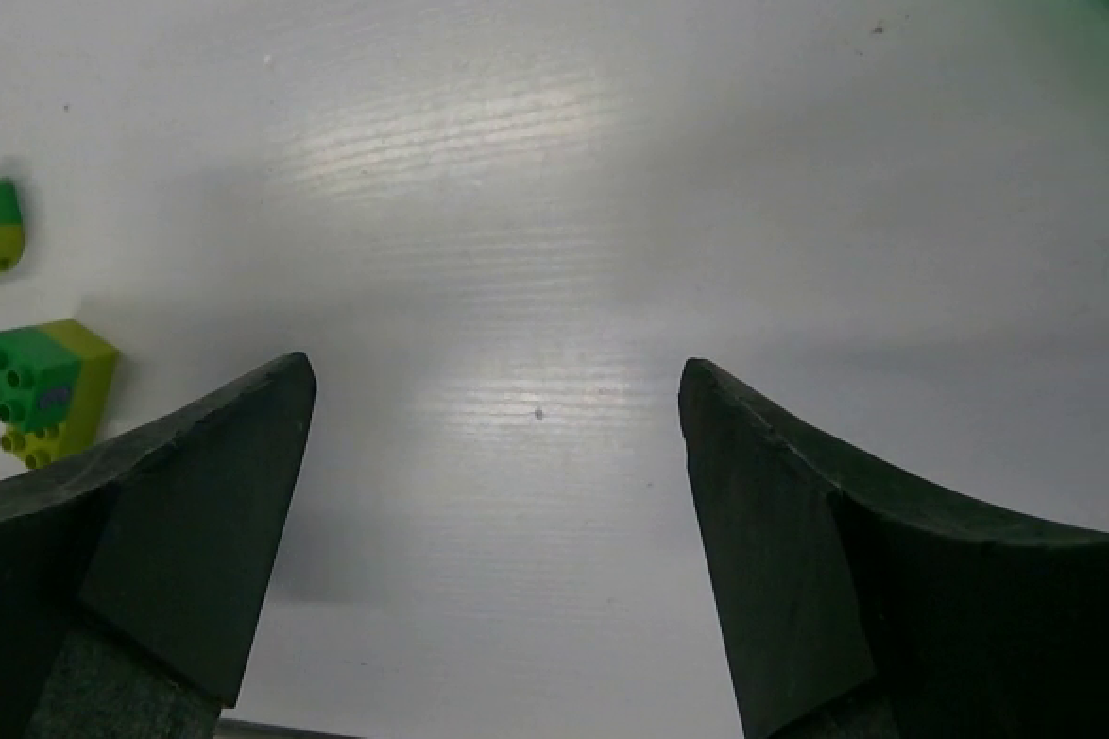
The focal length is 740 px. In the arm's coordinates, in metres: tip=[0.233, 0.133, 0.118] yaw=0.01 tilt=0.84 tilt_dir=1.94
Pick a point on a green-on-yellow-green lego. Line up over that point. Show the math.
Green-on-yellow-green lego: pixel (44, 373)
Going straight down, the gripper lands at: (622, 309)
Offset right in the picture ~ -0.224 m
Offset up in the picture ~ -0.032 m
Picture right, in the arm's axes = (cos(yaw), sin(yaw)) = (cos(0.01), sin(0.01)) = (1.000, 0.010)
Picture up, in the arm's axes = (-sin(yaw), cos(yaw)) = (-0.010, 1.000)
Move = offset right * picture right + offset up * picture up = -0.224 * (1.000, 0.010) + (-0.032) * (-0.010, 1.000) = (-0.224, -0.034) m
New position = tip + move = (0.233, 0.133) + (-0.224, -0.034) = (0.009, 0.099) m
Length of the move = sqrt((-0.224)**2 + (-0.034)**2) = 0.227 m
Already lined up (within 0.02 m)? 0.227 >= 0.02, so no
